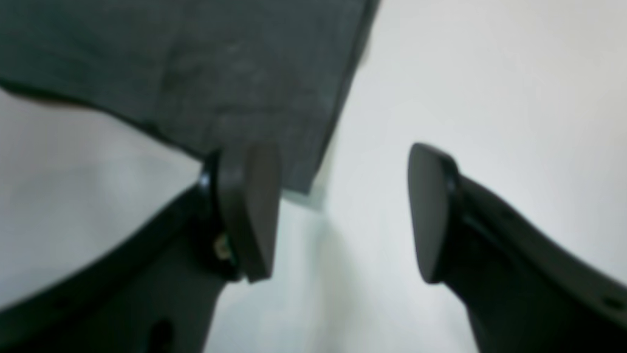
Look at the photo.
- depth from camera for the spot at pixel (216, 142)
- 16.3 cm
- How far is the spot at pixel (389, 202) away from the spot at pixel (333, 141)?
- 4.3 cm
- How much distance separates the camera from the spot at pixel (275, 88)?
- 16.2 cm
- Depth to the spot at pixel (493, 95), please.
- 16.4 cm
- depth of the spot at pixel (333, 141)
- 16.1 cm
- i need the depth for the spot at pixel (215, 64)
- 16.3 cm
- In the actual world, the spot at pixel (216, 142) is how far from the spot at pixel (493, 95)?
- 13.9 cm
